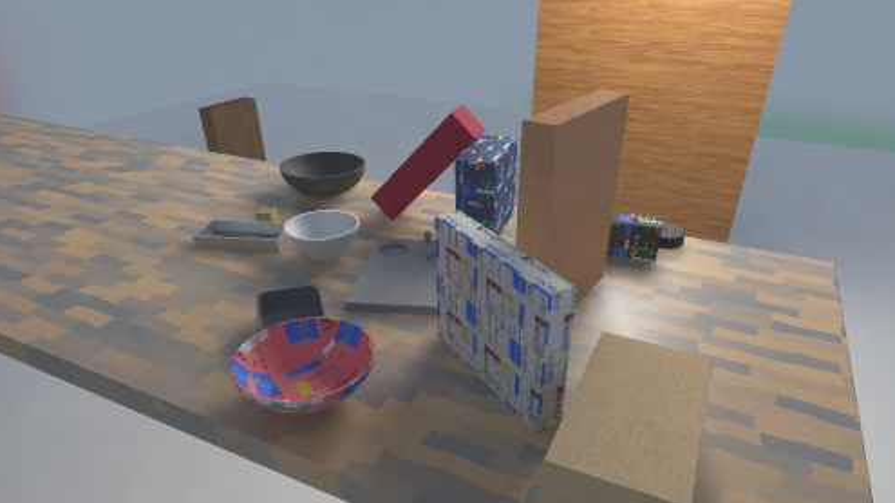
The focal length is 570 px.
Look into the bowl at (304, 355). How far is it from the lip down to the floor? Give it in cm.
3.3
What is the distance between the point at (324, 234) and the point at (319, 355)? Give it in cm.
26.3
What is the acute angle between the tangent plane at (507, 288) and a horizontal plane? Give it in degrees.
90
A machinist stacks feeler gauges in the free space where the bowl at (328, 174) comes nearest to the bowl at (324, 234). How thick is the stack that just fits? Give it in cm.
12.0
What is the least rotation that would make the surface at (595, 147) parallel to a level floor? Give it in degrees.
90
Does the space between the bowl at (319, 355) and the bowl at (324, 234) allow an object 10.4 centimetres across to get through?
Yes
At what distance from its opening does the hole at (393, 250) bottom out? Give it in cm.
0.6
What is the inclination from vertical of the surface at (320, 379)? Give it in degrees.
90
